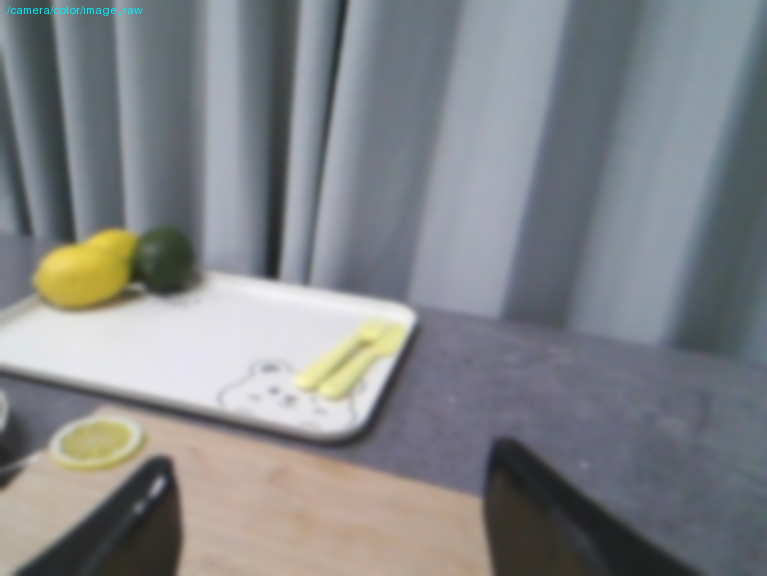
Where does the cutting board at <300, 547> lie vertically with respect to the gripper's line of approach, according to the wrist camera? 7.3in down
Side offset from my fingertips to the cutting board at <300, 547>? 0.7in left
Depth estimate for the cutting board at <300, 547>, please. 15.0in
